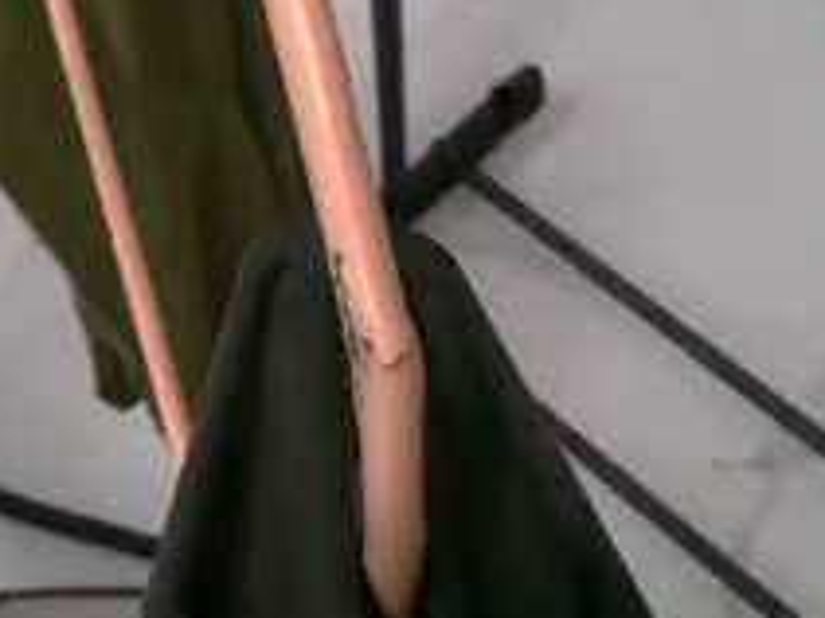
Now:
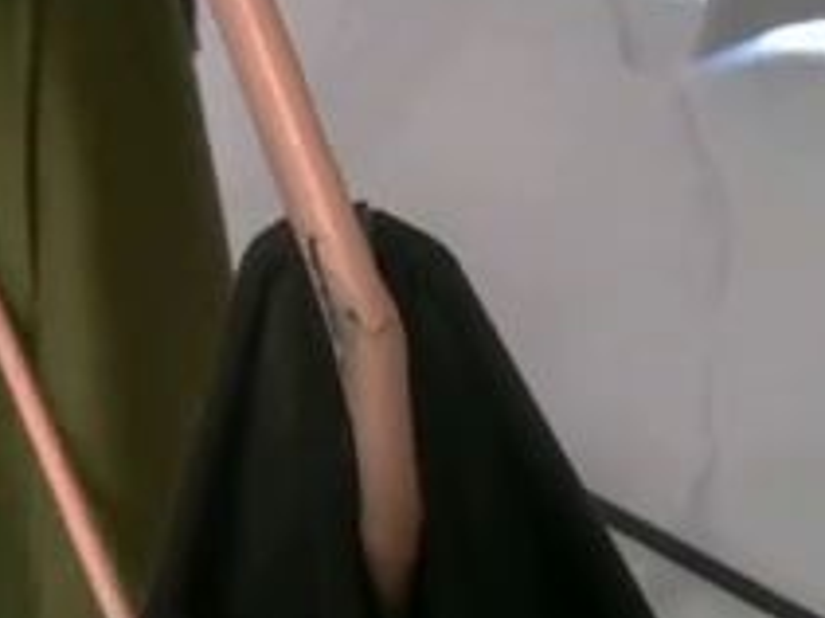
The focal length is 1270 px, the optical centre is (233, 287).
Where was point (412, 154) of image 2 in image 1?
[612, 15]
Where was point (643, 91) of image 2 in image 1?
out of view
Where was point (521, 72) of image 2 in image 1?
out of view
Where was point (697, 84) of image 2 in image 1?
out of view
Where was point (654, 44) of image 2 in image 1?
out of view
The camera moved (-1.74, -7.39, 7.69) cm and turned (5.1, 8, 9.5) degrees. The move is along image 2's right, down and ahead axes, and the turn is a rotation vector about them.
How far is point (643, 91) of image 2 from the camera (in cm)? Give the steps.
Match in image 1: out of view, so can't triangulate
Depth ~ 131.7 cm
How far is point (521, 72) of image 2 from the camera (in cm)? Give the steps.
Match in image 1: out of view, so can't triangulate
Depth ~ 134.3 cm
